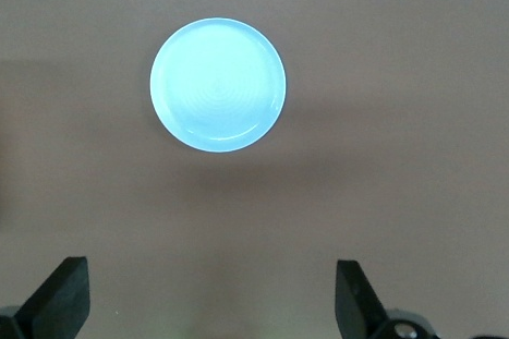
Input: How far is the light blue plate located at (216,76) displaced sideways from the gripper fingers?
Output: Estimate: 2.4 centimeters left.
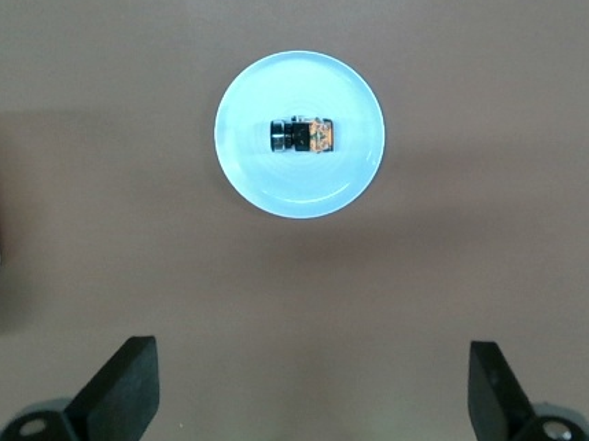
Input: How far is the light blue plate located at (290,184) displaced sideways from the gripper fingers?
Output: Estimate: 5.6 centimeters left.
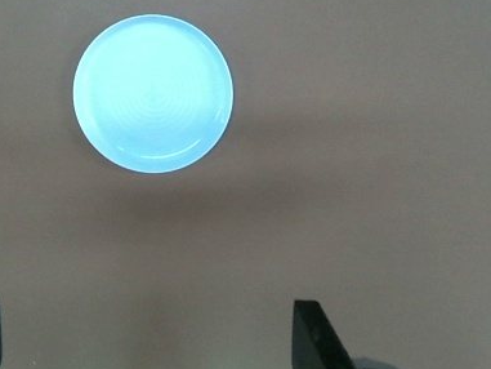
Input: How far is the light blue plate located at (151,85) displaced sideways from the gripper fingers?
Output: Estimate: 2.4 centimeters left.
